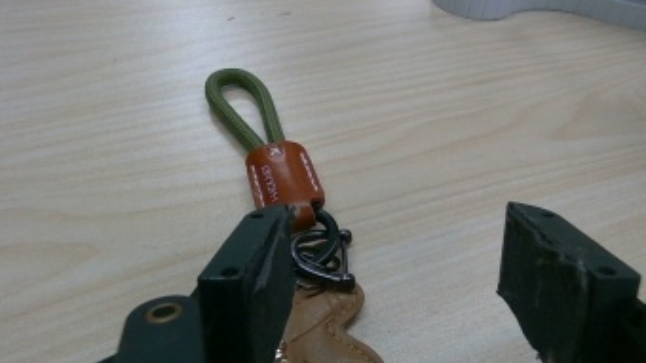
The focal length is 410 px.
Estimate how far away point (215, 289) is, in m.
0.066
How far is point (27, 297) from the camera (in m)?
0.126
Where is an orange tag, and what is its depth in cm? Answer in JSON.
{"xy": [285, 183], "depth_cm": 15.1}
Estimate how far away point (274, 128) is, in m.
0.179
